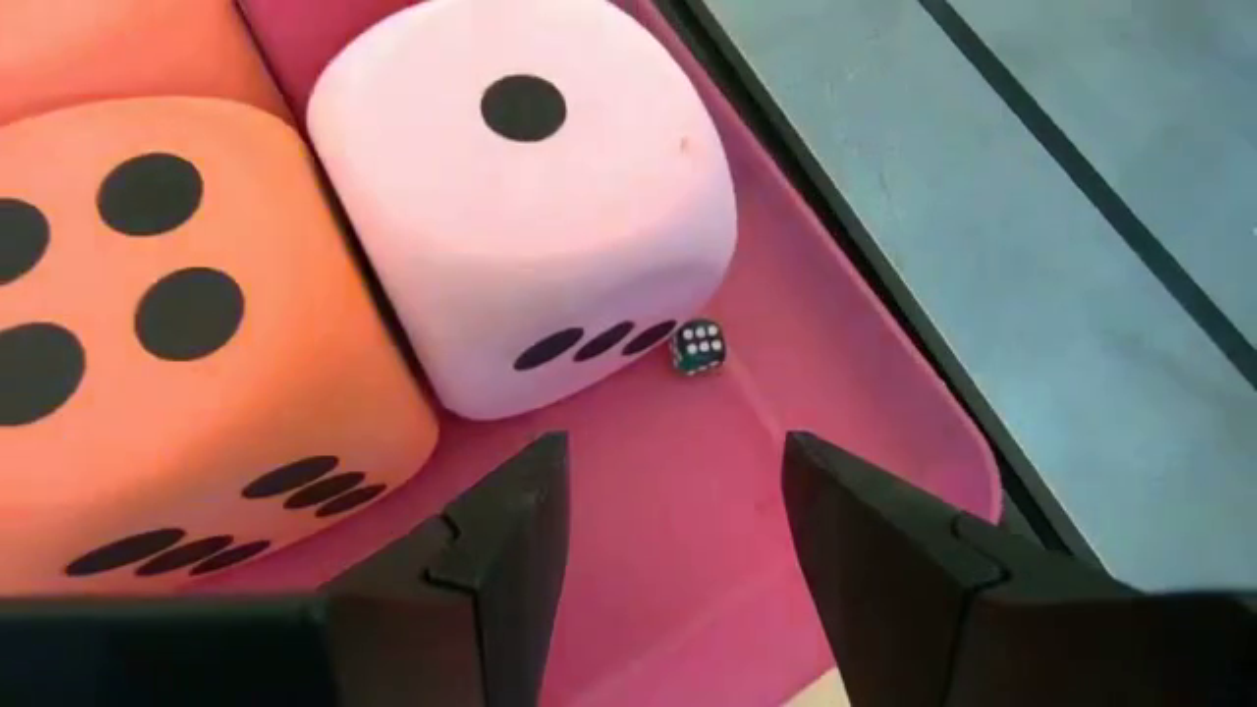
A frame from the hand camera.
(1) If fog creeps into the image from the top edge, which of the pink die at pixel (x=521, y=197) or the tiny dark die at pixel (x=698, y=348) is swallowed first?
Solution: the pink die
(2) Suppose the orange die at pixel (x=160, y=334) and the tiny dark die at pixel (x=698, y=348) swapped positions. From the camera's view, which side of the tiny dark die at pixel (x=698, y=348) would the orange die at pixel (x=160, y=334) sit on, right or left?
Solution: right
(3) Which way could the orange die at pixel (x=160, y=334) slide in the image and risk hitting the pink die at pixel (x=521, y=197), right or left?
Solution: right
(4) If the camera faces along -z, as in OpenGL, which would have the larger z coordinate, the tiny dark die at pixel (x=698, y=348) or the orange die at pixel (x=160, y=334)?
Solution: the orange die
(5) If each object's y is its pixel distance from the top edge of the image, which is nearer zero, the orange die at pixel (x=160, y=334) or the pink die at pixel (x=521, y=197)?
Solution: the pink die
